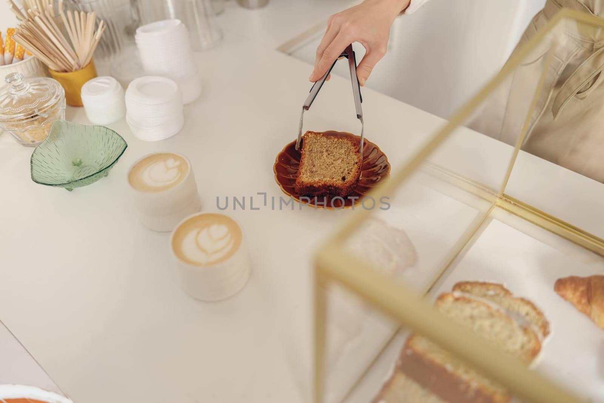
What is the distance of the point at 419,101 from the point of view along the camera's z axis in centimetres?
164

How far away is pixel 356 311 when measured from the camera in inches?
13.4

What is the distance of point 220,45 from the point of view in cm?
120

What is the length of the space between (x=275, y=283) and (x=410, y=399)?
0.29 metres

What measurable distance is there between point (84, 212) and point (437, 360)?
0.66 metres

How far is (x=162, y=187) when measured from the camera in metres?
0.68

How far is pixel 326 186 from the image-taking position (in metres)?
0.73

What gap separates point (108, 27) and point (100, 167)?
0.46m

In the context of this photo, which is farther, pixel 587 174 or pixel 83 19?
pixel 83 19

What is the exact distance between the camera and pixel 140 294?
0.65m

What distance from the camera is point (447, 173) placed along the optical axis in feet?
1.47

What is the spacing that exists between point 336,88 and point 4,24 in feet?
2.52

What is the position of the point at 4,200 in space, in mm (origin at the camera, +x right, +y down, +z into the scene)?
(-537, -1, 794)

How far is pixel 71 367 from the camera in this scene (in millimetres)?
571

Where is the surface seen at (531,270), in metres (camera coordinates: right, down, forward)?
(0.29, 0.09, 0.56)

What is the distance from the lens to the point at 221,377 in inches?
22.0

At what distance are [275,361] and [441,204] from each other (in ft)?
0.96

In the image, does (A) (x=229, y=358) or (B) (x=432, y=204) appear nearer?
(B) (x=432, y=204)

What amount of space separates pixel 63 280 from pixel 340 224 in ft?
1.76

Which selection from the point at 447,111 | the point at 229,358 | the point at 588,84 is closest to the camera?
the point at 229,358

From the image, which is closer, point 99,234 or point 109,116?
point 99,234

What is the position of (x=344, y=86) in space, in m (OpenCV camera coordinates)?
(0.10, -0.26, 1.01)

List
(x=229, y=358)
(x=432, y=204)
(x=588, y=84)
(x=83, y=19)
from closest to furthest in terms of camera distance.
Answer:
(x=432, y=204), (x=229, y=358), (x=588, y=84), (x=83, y=19)
